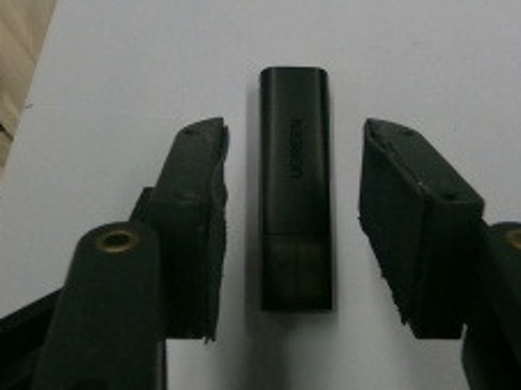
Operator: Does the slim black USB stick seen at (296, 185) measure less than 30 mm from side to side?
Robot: yes
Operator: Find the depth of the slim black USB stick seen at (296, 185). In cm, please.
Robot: 12.0 cm
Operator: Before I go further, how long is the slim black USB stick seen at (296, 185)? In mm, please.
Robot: 61 mm
